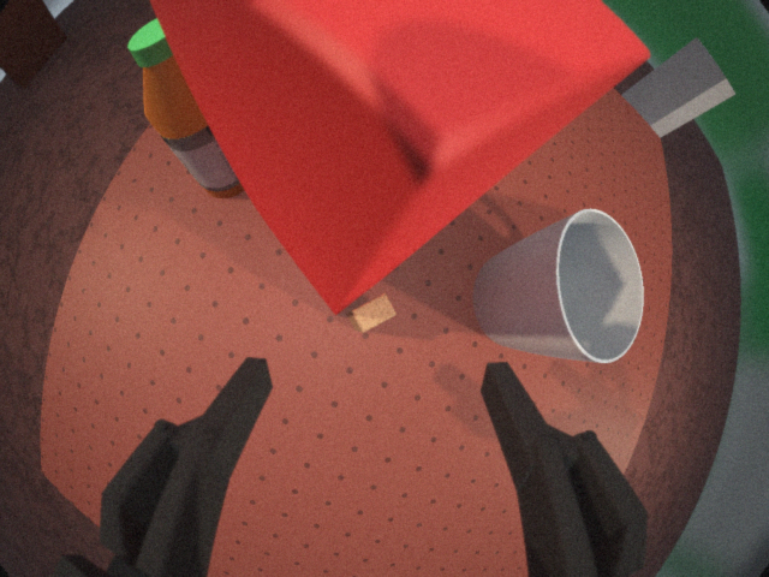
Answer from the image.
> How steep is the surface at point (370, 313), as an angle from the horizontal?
Around 0 degrees
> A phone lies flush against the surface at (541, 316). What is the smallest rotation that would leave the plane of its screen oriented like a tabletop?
Around 89 degrees
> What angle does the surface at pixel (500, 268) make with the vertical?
Around 3 degrees
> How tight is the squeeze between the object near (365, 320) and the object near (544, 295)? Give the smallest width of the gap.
Around 79 millimetres
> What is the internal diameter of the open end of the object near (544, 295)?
Around 95 millimetres
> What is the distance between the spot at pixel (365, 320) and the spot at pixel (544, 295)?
Around 106 millimetres
